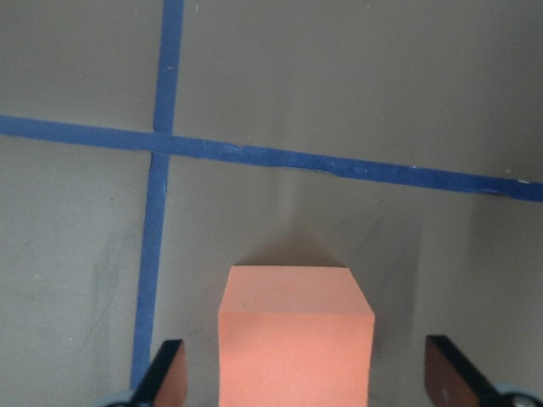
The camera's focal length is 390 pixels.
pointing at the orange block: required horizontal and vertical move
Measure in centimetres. 0.3 cm to the left and 1.2 cm up should do it.
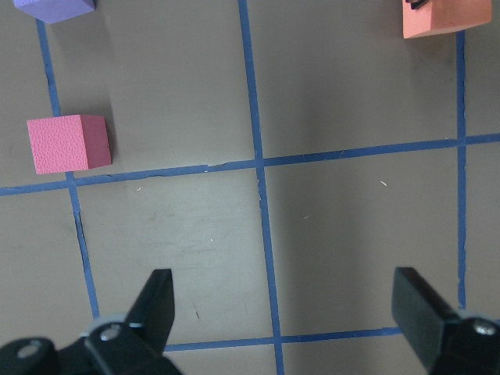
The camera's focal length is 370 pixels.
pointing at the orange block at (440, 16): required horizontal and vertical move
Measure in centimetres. 16.0 cm to the right and 15.9 cm up should do it.
